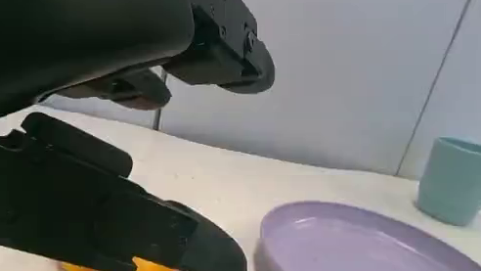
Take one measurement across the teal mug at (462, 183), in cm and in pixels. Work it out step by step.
Actual size ≈ 11.0 cm
Opposite edges: (448, 223), (477, 144)
Apparent size = √((477 − 448)² + (223 − 144)²) = 84 px
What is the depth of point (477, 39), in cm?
51.4
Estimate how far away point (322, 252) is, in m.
0.339
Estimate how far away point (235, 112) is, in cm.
57.2
